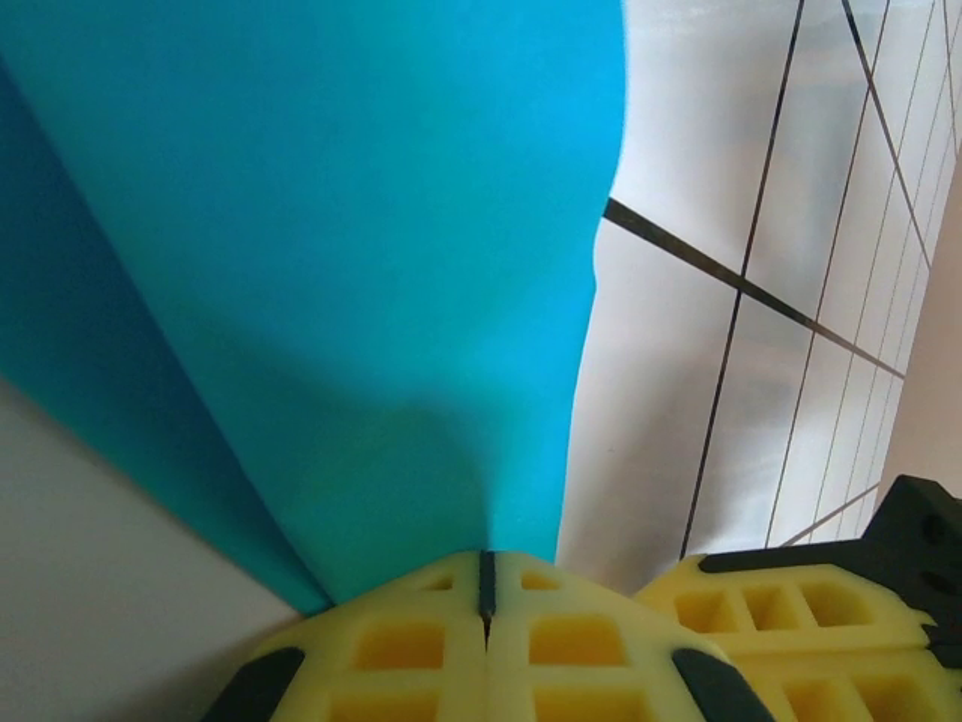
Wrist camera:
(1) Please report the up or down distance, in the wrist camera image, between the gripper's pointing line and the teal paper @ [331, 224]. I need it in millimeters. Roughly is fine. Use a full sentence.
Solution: To line the gripper up with the teal paper @ [331, 224] in its own frame, it must move 58 mm up.
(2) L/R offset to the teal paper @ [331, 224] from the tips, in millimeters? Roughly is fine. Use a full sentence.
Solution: For the fingers to line up with the teal paper @ [331, 224], the hand should shift 17 mm to the left.
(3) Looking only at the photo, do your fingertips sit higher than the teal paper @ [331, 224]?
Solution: No.
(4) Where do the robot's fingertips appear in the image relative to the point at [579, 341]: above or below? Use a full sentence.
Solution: In the image, the robot's fingertips are below the point at [579, 341].
